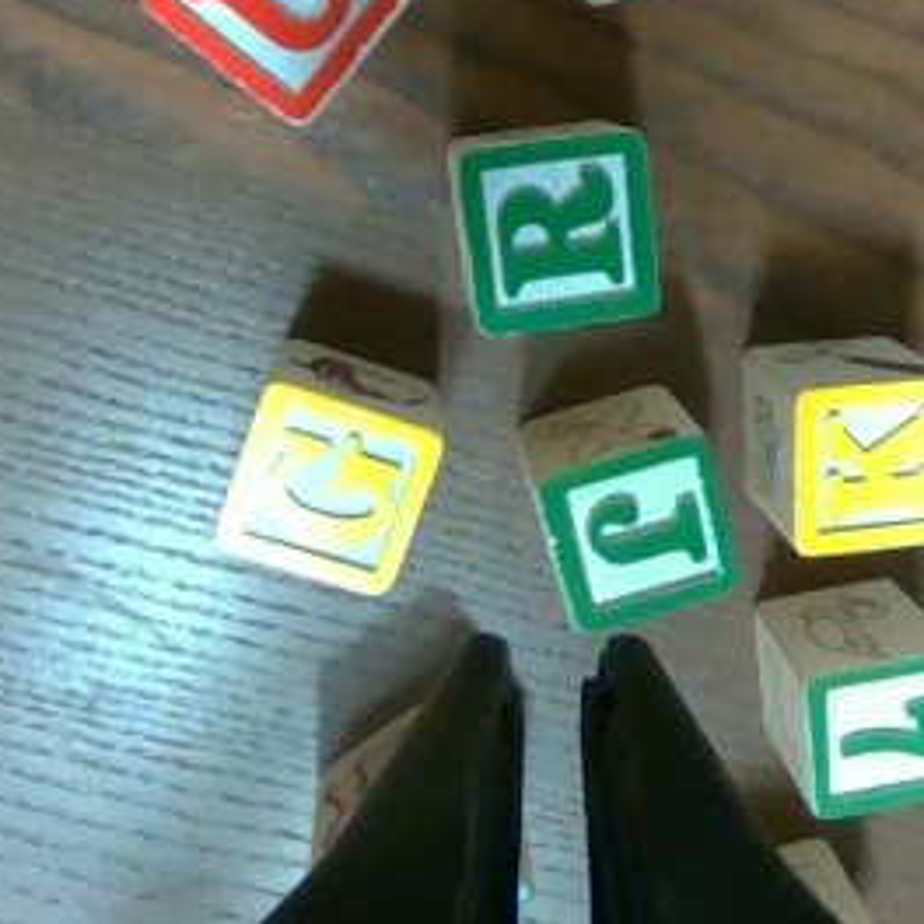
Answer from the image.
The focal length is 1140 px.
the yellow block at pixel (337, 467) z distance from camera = 18.2 centimetres
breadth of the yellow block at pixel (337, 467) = 2.9 centimetres
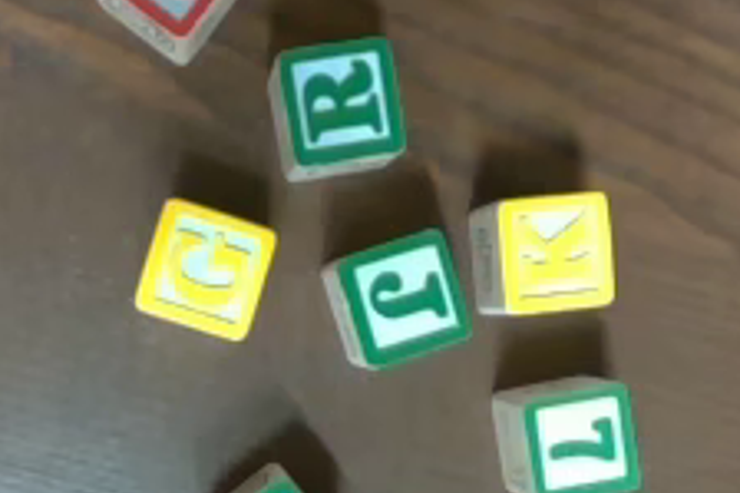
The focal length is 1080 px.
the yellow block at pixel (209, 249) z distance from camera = 27.6 centimetres
